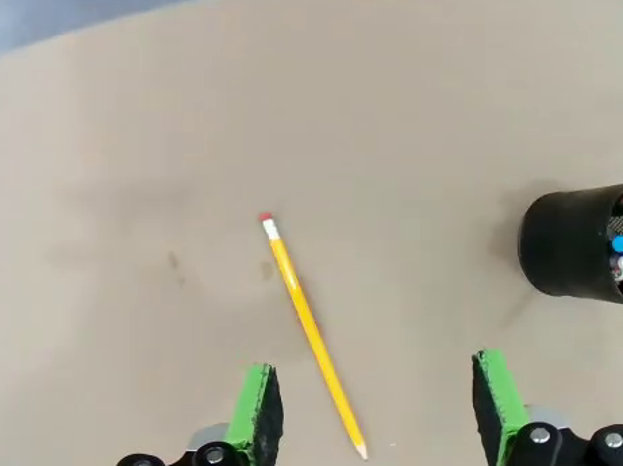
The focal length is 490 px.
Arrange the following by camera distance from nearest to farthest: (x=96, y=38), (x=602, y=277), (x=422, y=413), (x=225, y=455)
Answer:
(x=225, y=455) → (x=602, y=277) → (x=96, y=38) → (x=422, y=413)

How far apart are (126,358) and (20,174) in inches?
5.50

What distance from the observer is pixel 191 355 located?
0.301 m

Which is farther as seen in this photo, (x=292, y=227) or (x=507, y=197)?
(x=507, y=197)

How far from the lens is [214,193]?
1.001 ft

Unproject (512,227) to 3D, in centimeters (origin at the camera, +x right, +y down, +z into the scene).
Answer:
(14.7, -0.5, 33.7)

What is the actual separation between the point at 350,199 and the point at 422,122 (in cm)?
7.5

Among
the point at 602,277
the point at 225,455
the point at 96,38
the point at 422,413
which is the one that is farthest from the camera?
the point at 422,413

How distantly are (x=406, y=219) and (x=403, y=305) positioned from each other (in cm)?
5.8

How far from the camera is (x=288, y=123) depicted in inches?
12.33

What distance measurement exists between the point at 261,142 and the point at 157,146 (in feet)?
0.220

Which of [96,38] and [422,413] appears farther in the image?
[422,413]

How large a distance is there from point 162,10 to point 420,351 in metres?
0.295

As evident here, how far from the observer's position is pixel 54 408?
285 mm

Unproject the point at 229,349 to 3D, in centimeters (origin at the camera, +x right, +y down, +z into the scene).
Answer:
(-5.3, 7.4, 30.5)

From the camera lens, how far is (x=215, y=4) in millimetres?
307

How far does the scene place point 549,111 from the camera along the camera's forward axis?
34.5 centimetres

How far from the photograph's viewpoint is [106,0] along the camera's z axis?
1.147m

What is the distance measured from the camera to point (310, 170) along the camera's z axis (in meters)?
0.315

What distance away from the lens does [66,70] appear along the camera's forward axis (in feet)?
0.951

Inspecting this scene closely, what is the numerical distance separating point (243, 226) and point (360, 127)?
10.1 centimetres

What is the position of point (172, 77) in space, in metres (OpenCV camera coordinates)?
(-0.092, -0.101, 0.302)

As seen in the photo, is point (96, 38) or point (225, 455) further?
point (96, 38)
